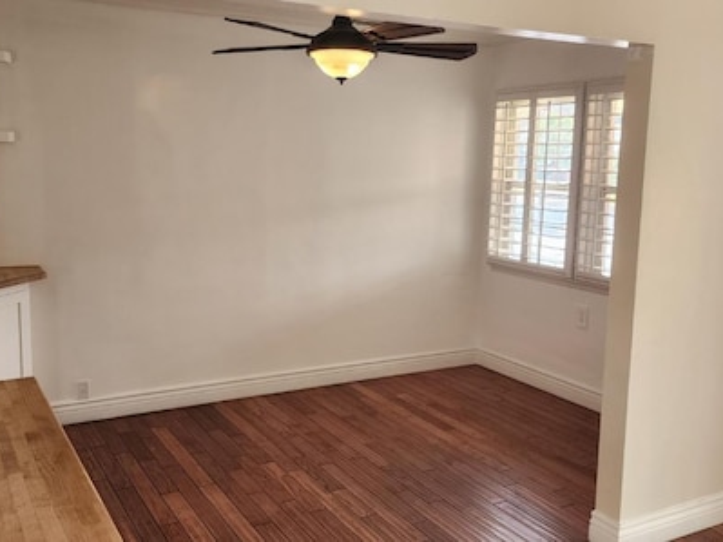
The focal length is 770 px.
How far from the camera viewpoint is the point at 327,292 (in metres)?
5.07

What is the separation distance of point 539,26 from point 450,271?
3.15 meters

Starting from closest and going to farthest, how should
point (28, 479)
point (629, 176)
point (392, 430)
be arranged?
point (28, 479)
point (629, 176)
point (392, 430)

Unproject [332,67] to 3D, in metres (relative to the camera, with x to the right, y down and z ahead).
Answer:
(-0.11, -0.78, 2.93)

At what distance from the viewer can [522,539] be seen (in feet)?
10.4

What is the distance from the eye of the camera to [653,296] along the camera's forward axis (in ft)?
9.68

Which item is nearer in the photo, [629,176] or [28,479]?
[28,479]

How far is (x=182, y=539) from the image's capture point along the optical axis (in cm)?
306

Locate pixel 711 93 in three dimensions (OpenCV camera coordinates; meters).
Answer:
(1.33, -0.68, 2.93)

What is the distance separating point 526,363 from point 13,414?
4007 mm

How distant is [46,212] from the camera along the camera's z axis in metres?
4.09

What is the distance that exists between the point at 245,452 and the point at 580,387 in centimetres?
219

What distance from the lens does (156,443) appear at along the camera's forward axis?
4063mm

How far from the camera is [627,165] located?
9.44ft

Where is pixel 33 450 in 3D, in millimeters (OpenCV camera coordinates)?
(-694, 379, 1613)

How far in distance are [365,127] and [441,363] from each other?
1816 millimetres

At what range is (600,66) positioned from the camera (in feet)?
14.7

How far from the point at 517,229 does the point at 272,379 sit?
1.95 meters

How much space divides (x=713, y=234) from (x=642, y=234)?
0.40 meters

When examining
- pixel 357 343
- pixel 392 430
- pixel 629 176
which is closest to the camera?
pixel 629 176

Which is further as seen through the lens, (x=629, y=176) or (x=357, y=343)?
(x=357, y=343)

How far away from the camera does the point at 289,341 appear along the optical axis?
16.4ft

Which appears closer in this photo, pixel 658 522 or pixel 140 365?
pixel 658 522
